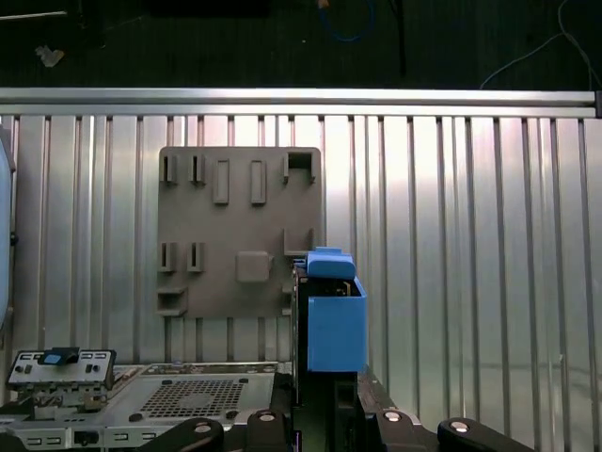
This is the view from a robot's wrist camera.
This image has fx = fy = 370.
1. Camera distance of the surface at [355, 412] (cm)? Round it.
12 cm from the camera.
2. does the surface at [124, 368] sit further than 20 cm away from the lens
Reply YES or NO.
YES
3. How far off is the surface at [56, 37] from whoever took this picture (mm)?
Its depth is about 1280 mm.
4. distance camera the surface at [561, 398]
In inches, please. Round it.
I'd say 19 in.
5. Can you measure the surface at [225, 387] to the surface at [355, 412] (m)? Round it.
Around 0.29 m.
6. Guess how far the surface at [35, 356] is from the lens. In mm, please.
It's about 342 mm away.
